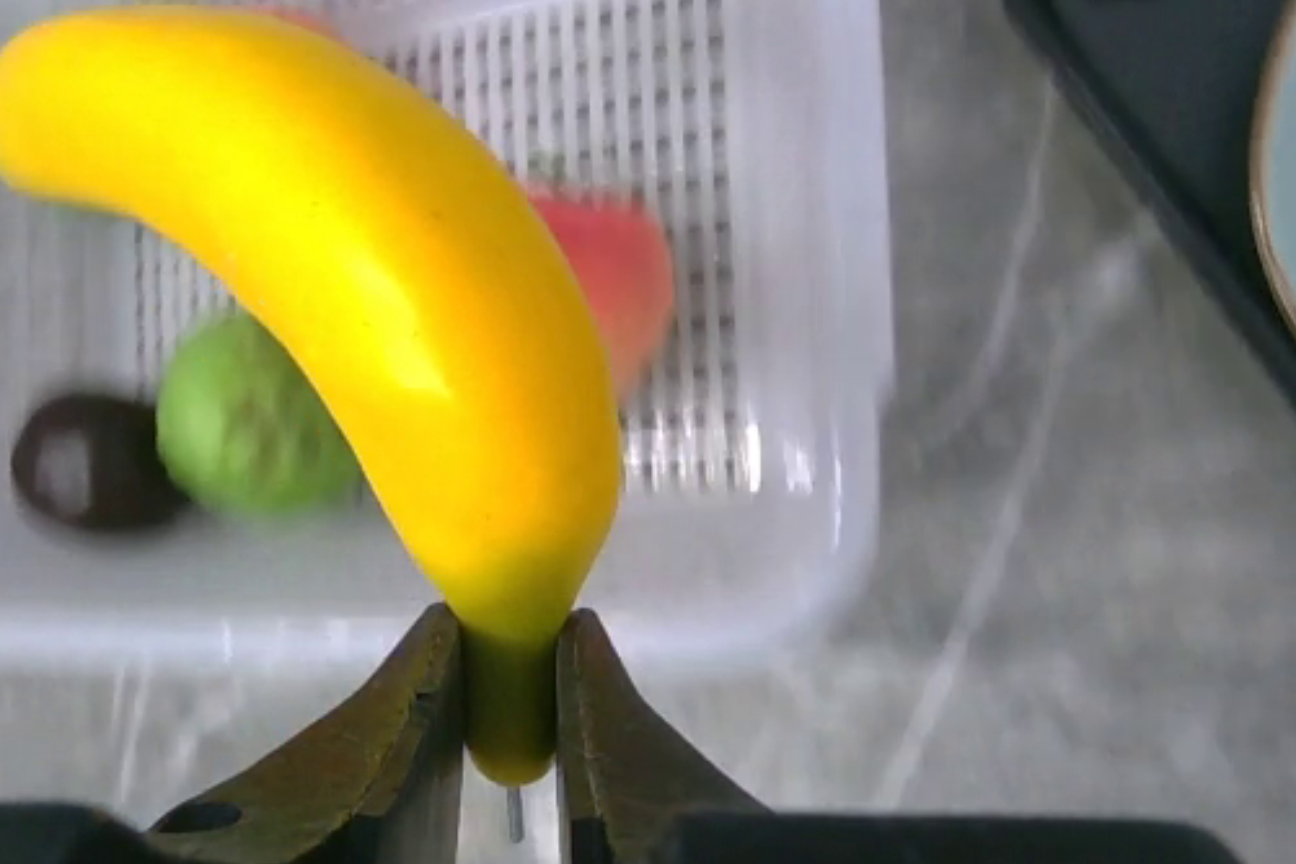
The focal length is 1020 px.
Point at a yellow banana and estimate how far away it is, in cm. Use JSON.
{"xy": [322, 228], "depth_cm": 11.7}
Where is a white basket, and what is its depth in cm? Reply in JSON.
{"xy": [842, 203], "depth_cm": 23.2}
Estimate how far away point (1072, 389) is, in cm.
30.5
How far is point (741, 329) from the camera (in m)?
0.337
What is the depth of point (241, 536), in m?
0.387
